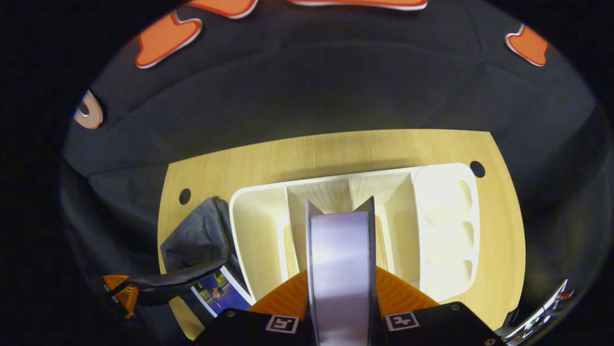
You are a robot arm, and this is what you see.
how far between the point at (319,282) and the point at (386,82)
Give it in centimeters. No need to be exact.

~33 centimeters

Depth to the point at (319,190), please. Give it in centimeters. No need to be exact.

~25 centimeters

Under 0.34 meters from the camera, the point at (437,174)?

yep

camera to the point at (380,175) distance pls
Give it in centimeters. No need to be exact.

~22 centimeters

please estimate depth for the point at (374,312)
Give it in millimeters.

~69 millimeters

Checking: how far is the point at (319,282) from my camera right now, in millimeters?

~85 millimeters

